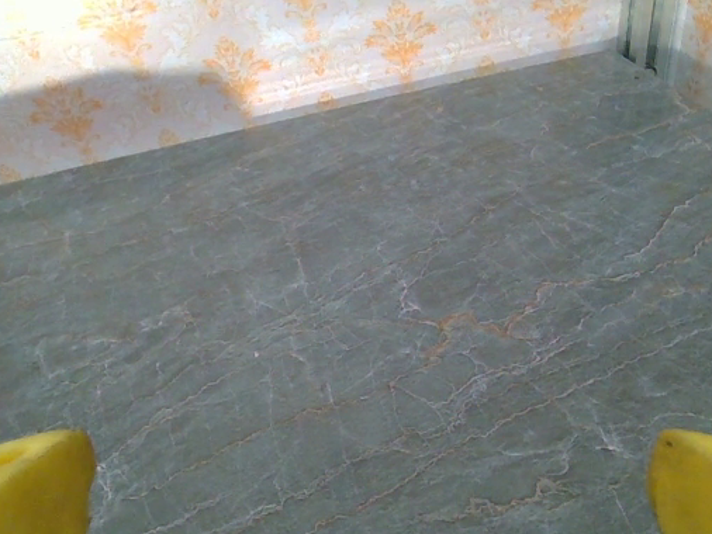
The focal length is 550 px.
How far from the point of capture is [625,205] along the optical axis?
0.933 ft

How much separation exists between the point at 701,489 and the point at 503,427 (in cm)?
12.4

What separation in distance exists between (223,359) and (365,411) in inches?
2.97

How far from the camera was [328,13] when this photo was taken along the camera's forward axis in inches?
17.07

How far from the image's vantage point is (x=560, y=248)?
0.269m

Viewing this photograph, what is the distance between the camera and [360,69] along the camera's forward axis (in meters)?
0.463

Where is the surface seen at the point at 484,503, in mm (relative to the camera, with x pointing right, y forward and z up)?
(42, 182, -78)

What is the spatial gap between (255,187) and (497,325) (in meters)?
0.201

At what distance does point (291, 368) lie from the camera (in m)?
0.242

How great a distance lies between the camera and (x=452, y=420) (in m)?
0.207

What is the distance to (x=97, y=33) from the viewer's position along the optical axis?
0.423 meters

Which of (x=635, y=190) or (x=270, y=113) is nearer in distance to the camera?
(x=635, y=190)

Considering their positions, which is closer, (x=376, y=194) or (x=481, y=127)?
(x=376, y=194)

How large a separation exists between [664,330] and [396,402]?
0.113 metres

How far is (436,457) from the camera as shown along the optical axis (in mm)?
197

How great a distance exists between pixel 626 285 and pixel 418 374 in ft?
0.337

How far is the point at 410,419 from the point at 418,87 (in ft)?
1.077

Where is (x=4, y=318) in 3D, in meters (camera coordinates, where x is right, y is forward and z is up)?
(-0.195, 0.310, -0.029)

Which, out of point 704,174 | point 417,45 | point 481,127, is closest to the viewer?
point 704,174

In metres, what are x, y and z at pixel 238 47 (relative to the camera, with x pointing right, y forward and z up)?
(-0.095, 0.441, 0.178)

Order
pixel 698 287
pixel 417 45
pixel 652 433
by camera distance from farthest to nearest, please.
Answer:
pixel 417 45 > pixel 698 287 > pixel 652 433

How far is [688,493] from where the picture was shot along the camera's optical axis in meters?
0.083

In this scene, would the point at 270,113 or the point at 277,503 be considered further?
the point at 270,113
